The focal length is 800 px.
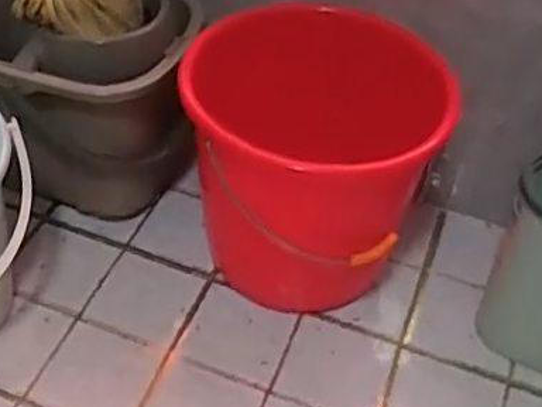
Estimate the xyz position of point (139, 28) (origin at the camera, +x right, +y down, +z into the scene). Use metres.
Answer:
(-0.178, -0.234, 1.057)

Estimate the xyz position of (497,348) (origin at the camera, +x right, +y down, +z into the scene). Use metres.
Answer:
(0.311, 0.199, 1.150)

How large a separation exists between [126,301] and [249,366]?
0.204 metres

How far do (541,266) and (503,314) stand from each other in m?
0.096

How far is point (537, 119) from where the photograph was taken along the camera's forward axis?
121.0 centimetres

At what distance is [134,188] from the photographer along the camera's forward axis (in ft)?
3.979

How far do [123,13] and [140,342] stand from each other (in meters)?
0.461

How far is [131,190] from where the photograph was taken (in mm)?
1219

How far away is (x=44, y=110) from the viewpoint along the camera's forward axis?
1.081 meters

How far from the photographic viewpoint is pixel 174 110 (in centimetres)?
108.7

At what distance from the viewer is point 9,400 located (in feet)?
3.438

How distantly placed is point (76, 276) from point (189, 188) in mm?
243

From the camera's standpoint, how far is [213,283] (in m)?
1.196

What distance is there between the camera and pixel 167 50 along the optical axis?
108.5 centimetres

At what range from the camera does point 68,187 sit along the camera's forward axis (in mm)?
1218

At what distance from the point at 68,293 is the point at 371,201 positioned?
0.475 m

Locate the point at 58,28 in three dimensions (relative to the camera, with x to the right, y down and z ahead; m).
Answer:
(-0.293, -0.240, 1.078)
